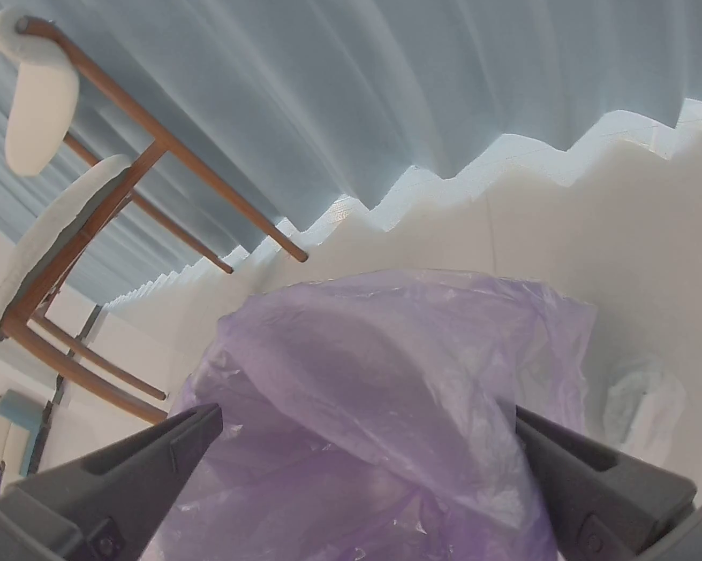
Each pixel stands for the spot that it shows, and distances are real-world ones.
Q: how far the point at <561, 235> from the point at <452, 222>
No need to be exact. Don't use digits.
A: eighteen centimetres
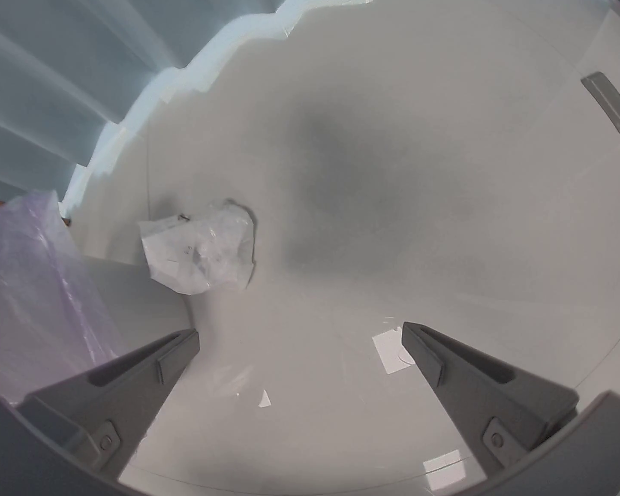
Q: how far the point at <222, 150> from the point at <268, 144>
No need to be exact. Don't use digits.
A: eight centimetres
